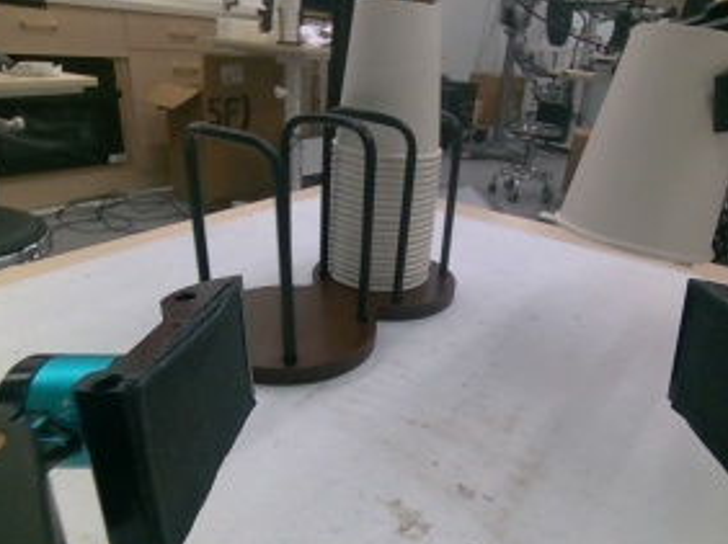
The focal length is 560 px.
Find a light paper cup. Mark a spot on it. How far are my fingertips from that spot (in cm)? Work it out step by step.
Where the fingertips would meet: pixel (458, 341), depth ≈ 11.4 cm
Light paper cup: pixel (654, 168), depth ≈ 23.3 cm
Ahead = object depth - fingertip depth = 23.3 - 11.4 = 11.9 cm
Right of the fingertips ≈ 9.2 cm
Down from the fingertips ≈ -6.4 cm
Straight-line distance = √(ahead² + right² + down²) = √(11.9² + 9.2² + (-6.4)²) = 16.3 cm
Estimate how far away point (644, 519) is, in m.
0.238
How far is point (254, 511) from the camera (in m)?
0.223
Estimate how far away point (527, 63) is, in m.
4.110
